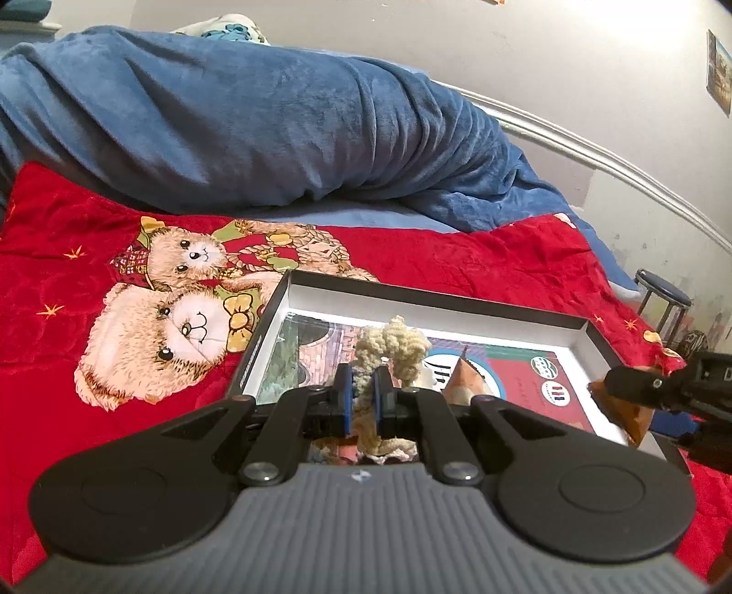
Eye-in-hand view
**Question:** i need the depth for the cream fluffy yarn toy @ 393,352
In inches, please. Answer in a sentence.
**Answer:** The camera sees the cream fluffy yarn toy @ 393,352 at a depth of 5.8 inches.

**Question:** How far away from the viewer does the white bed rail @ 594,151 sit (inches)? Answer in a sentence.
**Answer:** The depth of the white bed rail @ 594,151 is 40.1 inches.

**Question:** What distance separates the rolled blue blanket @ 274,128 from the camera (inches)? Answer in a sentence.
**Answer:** The rolled blue blanket @ 274,128 has a depth from the camera of 17.4 inches.

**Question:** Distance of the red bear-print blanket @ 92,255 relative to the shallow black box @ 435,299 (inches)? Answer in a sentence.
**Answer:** The red bear-print blanket @ 92,255 lies at a distance from the shallow black box @ 435,299 of about 14.9 inches.

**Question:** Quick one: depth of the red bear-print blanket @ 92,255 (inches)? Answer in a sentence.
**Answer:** The red bear-print blanket @ 92,255 lies at roughly 11.8 inches from the camera.

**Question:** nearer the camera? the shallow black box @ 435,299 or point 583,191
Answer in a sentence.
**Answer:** Looking at the shallow black box @ 435,299 and point 583,191, the camera sits closer to the shallow black box @ 435,299.

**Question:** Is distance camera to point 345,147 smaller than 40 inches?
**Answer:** Yes

